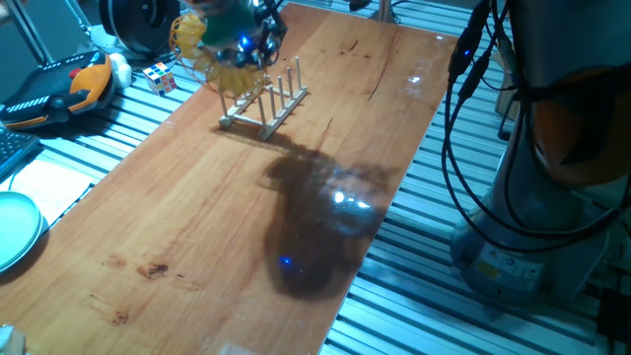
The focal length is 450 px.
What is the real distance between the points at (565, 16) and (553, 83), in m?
0.07
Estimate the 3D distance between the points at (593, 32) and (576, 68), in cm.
3.6
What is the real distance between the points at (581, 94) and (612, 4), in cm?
8.5
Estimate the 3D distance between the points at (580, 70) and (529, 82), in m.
0.05
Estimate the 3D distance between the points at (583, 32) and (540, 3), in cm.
4.8
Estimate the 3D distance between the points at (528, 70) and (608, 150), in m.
0.11
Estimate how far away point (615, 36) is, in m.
0.42
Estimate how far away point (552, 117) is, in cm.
47.8
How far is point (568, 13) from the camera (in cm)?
42.4
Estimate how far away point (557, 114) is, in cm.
47.3
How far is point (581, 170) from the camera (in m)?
0.48
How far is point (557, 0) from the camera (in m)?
0.42
